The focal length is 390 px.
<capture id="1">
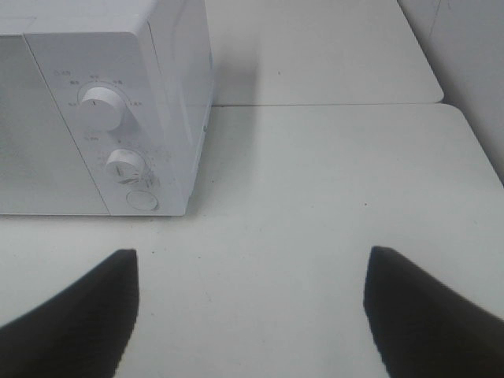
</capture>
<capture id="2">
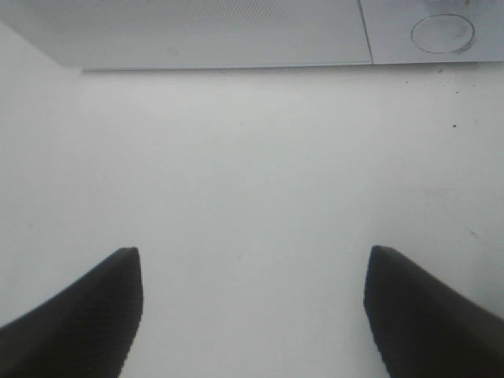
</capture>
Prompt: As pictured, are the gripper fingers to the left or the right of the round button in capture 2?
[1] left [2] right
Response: 1

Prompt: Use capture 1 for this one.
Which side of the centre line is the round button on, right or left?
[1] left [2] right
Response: 1

